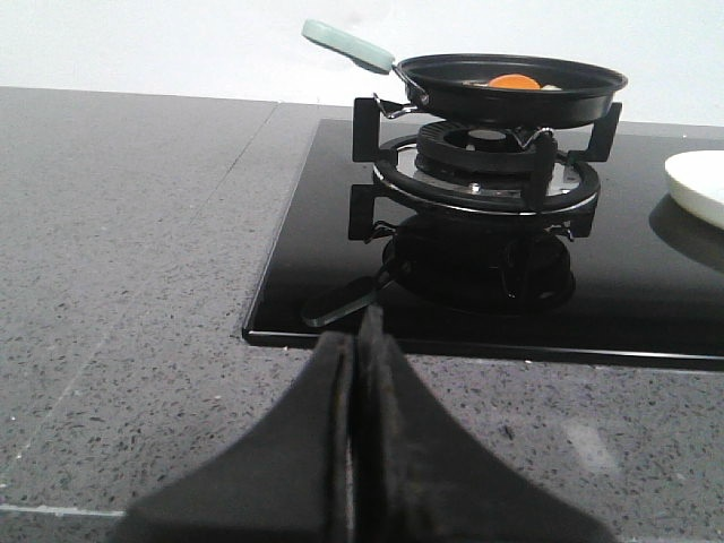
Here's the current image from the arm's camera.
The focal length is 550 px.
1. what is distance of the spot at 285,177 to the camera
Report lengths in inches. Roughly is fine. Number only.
18
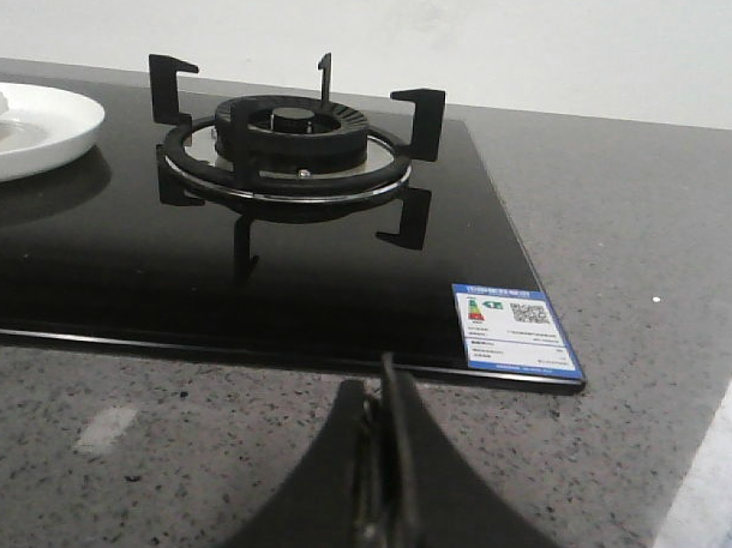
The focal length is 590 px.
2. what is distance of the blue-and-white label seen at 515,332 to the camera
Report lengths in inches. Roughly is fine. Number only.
10
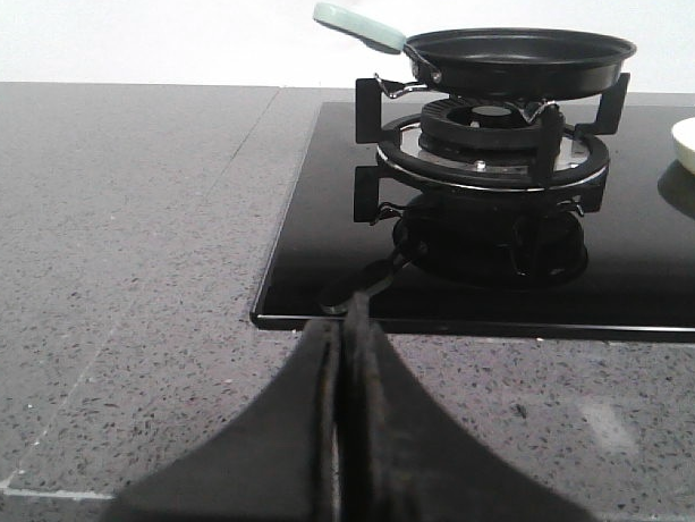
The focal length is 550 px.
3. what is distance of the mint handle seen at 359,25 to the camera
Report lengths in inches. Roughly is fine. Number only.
14
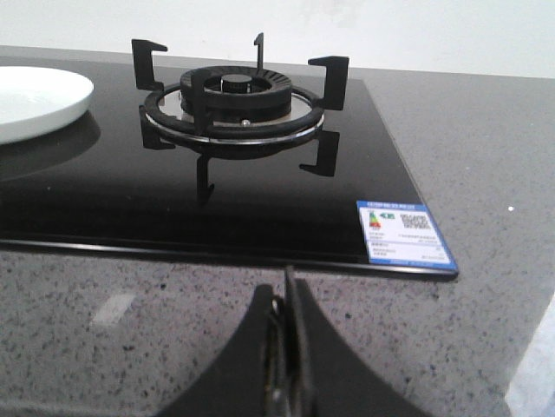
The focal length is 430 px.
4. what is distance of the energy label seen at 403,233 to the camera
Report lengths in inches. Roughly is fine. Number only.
10
